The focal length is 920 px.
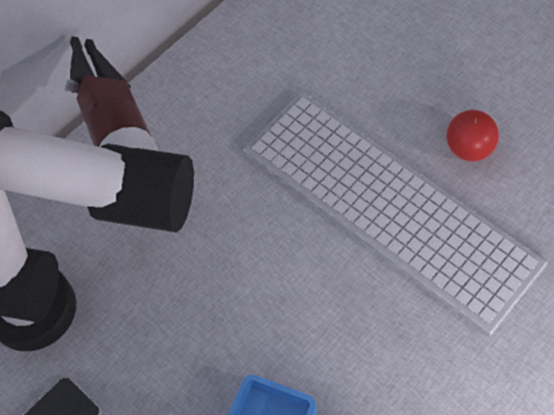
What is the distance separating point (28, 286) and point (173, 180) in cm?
24.2

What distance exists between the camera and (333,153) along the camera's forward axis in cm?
129.8

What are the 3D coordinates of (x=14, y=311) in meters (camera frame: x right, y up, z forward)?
(-0.312, -0.124, 1.118)

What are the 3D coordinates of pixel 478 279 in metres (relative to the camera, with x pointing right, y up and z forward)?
(0.265, -0.094, 1.193)

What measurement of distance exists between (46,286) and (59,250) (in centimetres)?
13.6

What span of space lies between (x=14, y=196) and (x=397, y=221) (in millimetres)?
545

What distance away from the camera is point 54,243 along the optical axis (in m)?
1.291

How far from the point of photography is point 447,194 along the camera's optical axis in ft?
4.122

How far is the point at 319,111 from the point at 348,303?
0.295 metres

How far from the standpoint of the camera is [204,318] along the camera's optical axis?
1.221m

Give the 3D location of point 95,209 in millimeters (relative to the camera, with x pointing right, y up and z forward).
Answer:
(-199, -2, 1027)

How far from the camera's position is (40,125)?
134.6 centimetres

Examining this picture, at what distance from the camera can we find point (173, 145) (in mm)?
1347

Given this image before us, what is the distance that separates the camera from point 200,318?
1.222 meters

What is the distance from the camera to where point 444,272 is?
1.202 m

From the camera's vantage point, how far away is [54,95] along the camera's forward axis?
132.8cm
